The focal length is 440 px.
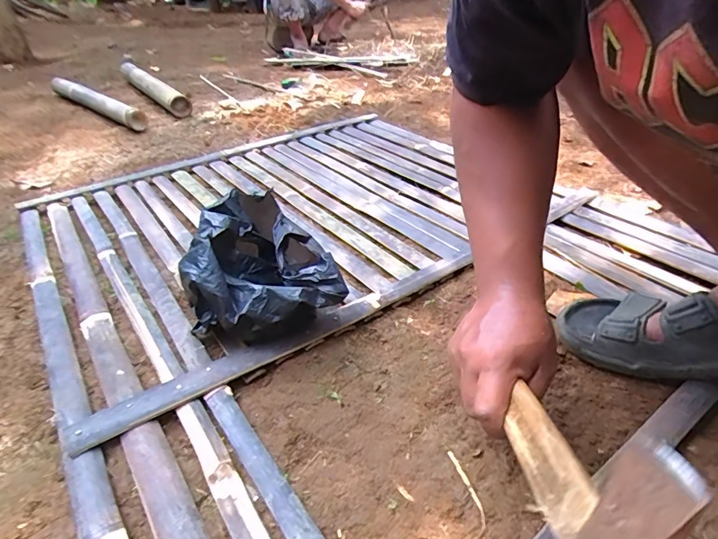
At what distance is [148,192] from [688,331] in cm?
92.8

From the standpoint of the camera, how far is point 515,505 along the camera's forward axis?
15.20 inches

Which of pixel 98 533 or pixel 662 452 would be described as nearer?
pixel 662 452

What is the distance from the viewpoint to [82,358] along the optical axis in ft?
1.761

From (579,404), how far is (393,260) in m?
0.318

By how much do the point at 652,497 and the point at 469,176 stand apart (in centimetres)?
29.1

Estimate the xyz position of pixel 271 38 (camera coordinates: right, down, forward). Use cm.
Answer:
(-46.1, -121.6, 234.6)

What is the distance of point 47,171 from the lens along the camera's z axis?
1.092 metres

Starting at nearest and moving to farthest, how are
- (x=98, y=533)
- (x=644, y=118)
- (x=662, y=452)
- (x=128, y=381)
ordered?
(x=662, y=452), (x=644, y=118), (x=98, y=533), (x=128, y=381)

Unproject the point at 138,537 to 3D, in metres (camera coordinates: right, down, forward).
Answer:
(-0.185, 0.224, 0.372)

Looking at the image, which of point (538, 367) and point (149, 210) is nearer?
point (538, 367)

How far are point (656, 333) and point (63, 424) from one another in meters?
0.629

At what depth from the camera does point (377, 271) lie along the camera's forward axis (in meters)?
0.668

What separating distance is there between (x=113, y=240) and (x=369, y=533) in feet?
2.096

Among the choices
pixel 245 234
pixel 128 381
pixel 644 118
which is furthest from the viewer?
pixel 245 234

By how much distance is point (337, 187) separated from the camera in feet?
2.956

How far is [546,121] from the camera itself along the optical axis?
40.6cm

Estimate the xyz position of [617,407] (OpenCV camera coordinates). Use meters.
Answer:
(0.271, 0.145, 0.468)

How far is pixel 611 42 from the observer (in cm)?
21.1

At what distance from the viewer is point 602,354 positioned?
0.510 meters

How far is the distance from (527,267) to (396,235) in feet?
1.217

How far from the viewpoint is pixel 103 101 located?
4.700ft
